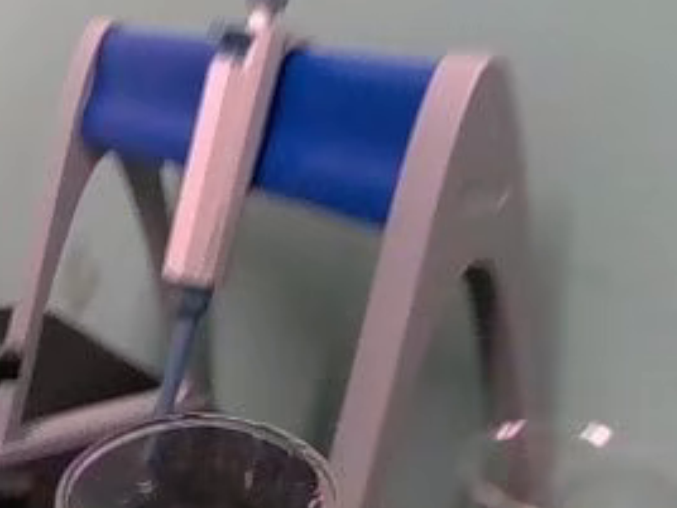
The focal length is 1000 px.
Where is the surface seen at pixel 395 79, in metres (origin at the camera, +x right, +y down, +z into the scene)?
(0.022, -0.070, 0.412)

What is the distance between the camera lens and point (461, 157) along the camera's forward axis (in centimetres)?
38.4

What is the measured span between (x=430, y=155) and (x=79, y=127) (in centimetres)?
27.0

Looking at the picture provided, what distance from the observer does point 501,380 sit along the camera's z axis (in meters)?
0.45

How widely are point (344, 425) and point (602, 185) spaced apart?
15.9cm

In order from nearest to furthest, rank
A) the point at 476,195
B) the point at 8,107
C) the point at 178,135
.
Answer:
the point at 476,195 < the point at 178,135 < the point at 8,107

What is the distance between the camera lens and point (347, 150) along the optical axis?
42.6cm

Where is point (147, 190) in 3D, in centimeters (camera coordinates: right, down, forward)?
(-12.2, -4.0, 62.8)

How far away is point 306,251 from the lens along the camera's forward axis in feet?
2.02

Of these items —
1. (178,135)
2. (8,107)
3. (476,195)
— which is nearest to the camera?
(476,195)

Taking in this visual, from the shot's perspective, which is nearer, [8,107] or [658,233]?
[658,233]

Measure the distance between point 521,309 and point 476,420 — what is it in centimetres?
11.2

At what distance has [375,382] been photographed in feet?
1.29

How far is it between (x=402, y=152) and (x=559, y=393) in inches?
6.11

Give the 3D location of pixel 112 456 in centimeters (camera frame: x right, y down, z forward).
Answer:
(-3.9, 3.5, 16.7)

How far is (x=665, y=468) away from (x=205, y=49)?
0.28 meters

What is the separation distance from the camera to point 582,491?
1.423 feet

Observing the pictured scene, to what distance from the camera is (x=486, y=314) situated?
0.43m

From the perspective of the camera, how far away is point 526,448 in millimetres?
446

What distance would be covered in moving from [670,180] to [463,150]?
0.10 metres

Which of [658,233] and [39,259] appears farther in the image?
[39,259]

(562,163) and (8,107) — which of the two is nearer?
(562,163)

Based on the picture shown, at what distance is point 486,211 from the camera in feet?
1.32
